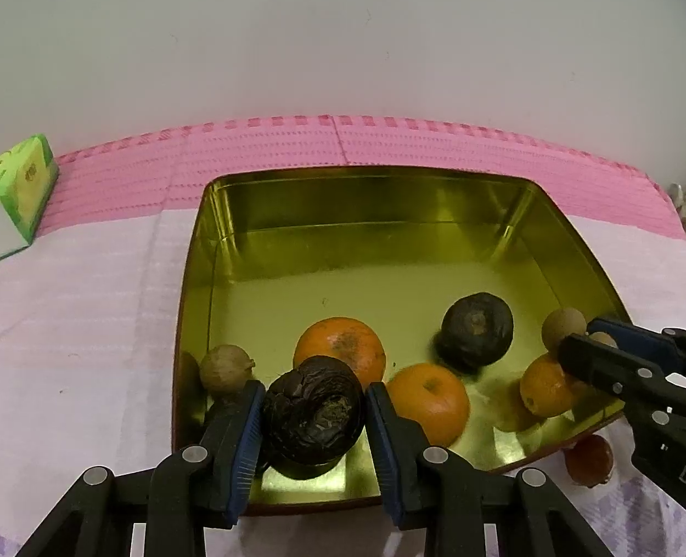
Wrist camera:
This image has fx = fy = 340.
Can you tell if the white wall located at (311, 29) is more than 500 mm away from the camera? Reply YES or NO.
NO
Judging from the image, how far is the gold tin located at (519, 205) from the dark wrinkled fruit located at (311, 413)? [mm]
approximately 222 mm
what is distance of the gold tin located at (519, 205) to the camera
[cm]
approximately 23.3 cm
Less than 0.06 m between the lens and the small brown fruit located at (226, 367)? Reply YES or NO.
NO
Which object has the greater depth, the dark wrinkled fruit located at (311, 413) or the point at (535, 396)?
the point at (535, 396)
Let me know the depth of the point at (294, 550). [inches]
approximately 4.2 in
